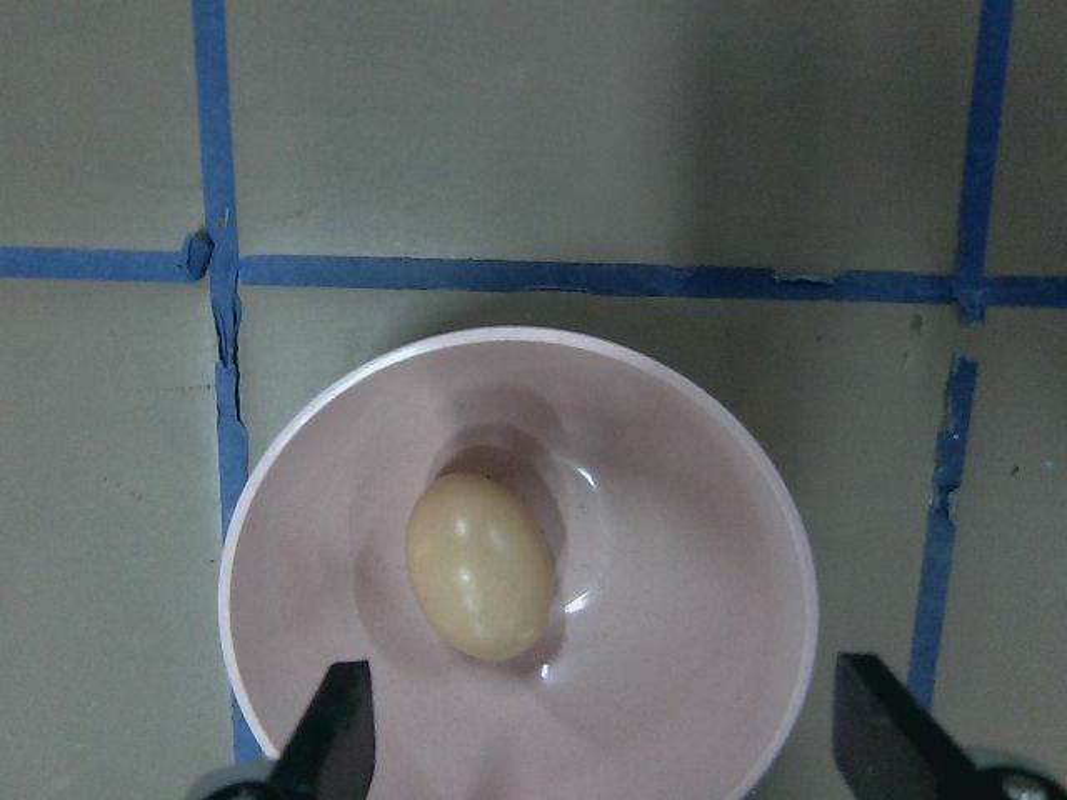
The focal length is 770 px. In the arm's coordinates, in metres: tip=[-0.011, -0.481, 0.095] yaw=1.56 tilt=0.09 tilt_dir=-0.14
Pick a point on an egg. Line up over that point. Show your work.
Egg: pixel (479, 559)
Spot straight below the gripper: (579, 522)
Offset right in the picture: about -0.030 m
Offset up in the picture: about 0.000 m
Picture right, in the arm's axes = (cos(yaw), sin(yaw)) = (cos(1.56), sin(1.56)) = (0.011, 1.000)
Picture up, in the arm's axes = (-sin(yaw), cos(yaw)) = (-1.000, 0.011)
Move = offset right * picture right + offset up * picture up = -0.030 * (0.011, 1.000) + 0.000 * (-1.000, 0.011) = (0.000, -0.030) m
Target = tip + move = (-0.011, -0.481) + (0.000, -0.030) = (-0.011, -0.511) m
Length of the move = sqrt(0.000^2 + (-0.030)^2) = 0.030 m
Lined up to begin with (within 0.02 m)? 0.030 >= 0.02, so no
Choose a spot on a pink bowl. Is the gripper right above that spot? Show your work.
Pink bowl: pixel (661, 687)
Spot straight below the gripper: (579, 522)
Offset right in the picture: about 0.023 m
Offset up in the picture: about -0.043 m
Picture right, in the arm's axes = (cos(yaw), sin(yaw)) = (cos(1.56), sin(1.56)) = (0.011, 1.000)
Picture up, in the arm's axes = (-sin(yaw), cos(yaw)) = (-1.000, 0.011)
Move = offset right * picture right + offset up * picture up = 0.023 * (0.011, 1.000) + (-0.043) * (-1.000, 0.011) = (0.043, 0.023) m
Target = tip + move = (-0.011, -0.481) + (0.043, 0.023) = (0.032, -0.458) m
Length of the move = sqrt(0.043^2 + 0.023^2) = 0.049 m
Lined up (within 0.02 m)? 0.049 >= 0.02, so no
